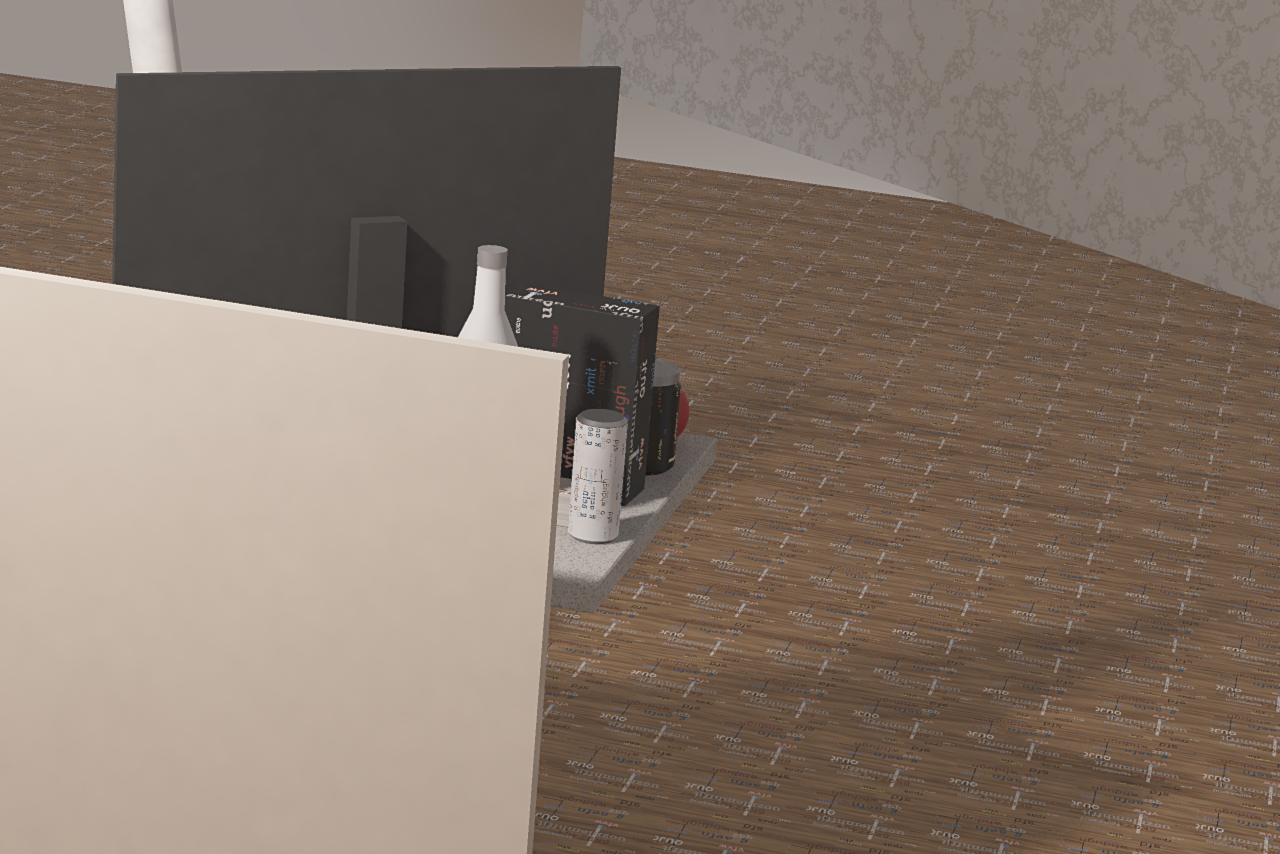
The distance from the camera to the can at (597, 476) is 8.9 feet.
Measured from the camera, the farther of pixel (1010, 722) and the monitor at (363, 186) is pixel (1010, 722).
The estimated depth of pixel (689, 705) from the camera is 12.9 feet.
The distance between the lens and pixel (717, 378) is 18.2 feet.
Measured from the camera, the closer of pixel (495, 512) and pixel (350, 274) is pixel (495, 512).
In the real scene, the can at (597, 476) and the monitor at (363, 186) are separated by 1.4 feet, point to point.
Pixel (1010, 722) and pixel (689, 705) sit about 1.6 feet from each other.
